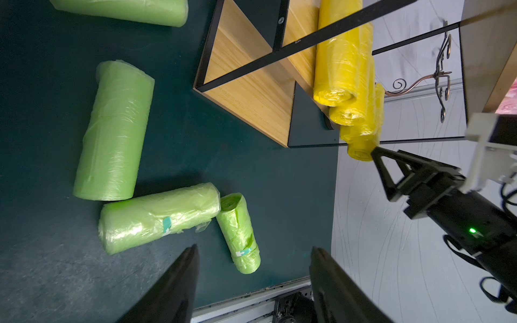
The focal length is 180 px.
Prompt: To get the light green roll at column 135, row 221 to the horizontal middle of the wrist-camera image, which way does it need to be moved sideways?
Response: Right

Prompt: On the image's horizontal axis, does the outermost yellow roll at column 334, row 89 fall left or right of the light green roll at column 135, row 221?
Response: Right

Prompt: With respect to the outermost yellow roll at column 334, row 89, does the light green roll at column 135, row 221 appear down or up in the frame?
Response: Down

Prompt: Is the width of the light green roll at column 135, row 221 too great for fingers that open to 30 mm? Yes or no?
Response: Yes

